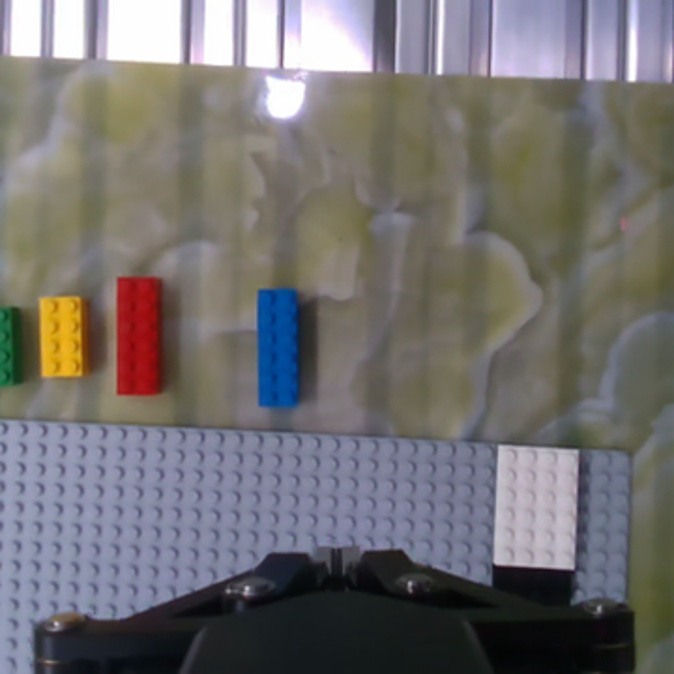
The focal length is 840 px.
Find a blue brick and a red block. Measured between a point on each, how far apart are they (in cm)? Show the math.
Blue brick: pixel (279, 298), depth ~ 33.8 cm
Red block: pixel (139, 291), depth ~ 33.8 cm
Difference across the image ~ 5.6 cm
Depth difference = 33.8 - 33.8 = 0.0 cm
Total distance = sqrt(difference across the image**2 + depth difference**2) = sqrt(5.6**2 + 0.0**2) = 5.6 cm
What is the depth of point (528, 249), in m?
0.350
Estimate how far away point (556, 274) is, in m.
0.350
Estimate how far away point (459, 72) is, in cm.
35.1
